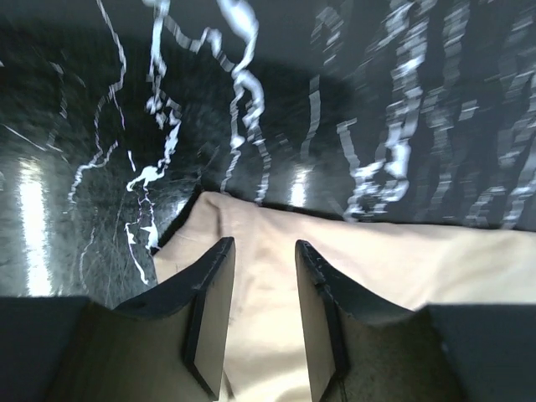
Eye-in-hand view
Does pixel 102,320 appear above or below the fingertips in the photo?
Pixel 102,320 appears below the fingertips in the photo.
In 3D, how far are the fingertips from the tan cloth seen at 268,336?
Something like 144 mm.
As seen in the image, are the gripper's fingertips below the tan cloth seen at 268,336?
No.
